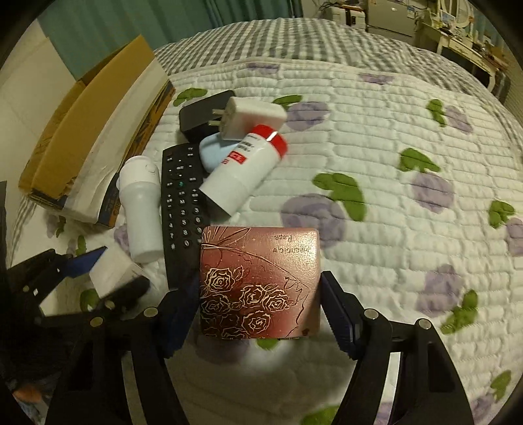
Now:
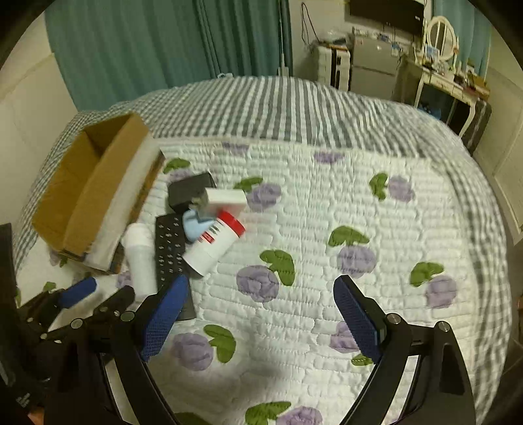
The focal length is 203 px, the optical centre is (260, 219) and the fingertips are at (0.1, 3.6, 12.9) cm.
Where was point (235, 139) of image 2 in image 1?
[263, 59]
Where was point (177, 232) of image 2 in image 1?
[192, 163]
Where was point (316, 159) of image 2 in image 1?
[362, 79]
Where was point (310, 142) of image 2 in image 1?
[351, 65]
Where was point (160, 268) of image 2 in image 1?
[168, 212]
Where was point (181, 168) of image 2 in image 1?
[196, 97]
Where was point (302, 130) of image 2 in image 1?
[338, 54]
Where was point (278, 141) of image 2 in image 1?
[314, 60]
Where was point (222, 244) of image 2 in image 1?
[258, 167]
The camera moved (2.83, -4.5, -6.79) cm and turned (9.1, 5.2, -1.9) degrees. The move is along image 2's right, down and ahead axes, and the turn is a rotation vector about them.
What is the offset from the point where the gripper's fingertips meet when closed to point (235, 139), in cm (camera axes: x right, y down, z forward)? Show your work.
Match in image 1: (263, 59)
Lens distortion: too large to triangulate
Depth by eye ≈ 29.7 cm
Right of the camera ≈ -3.9 cm
Down from the camera ≈ -12.5 cm
From the fingertips = (right, down, depth) - fingertips = (-3.9, -12.5, 29.7) - (0.1, 3.6, 12.9) = (-4.0, -16.1, 16.8) cm
Between the fingers? no
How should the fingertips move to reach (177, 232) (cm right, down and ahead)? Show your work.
Match in image 1: (192, 163)
Lens distortion: too large to triangulate
Depth by eye ≈ 25.3 cm
Right of the camera ≈ -11.0 cm
Down from the camera ≈ 1.7 cm
From the fingertips = (right, down, depth) - fingertips = (-11.0, 1.7, 25.3) - (0.1, 3.6, 12.9) = (-11.1, -1.9, 12.4) cm
Between the fingers? no
